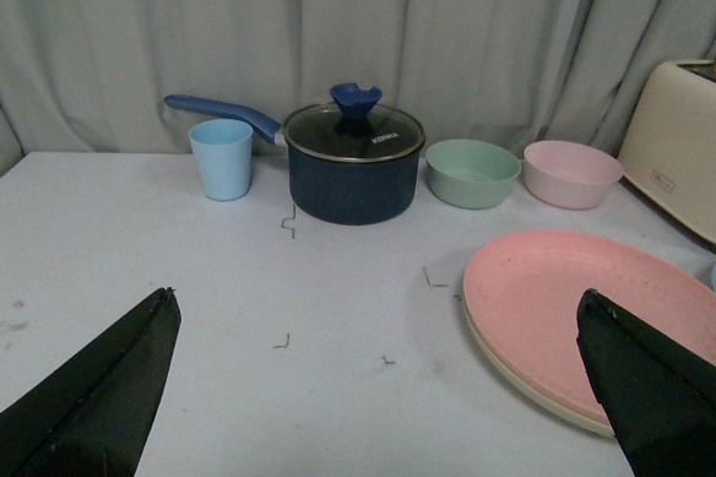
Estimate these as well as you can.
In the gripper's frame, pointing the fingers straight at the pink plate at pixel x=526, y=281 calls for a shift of 19.0 cm right and 24.6 cm down.
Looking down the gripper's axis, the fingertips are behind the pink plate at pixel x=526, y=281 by 28.9 cm.
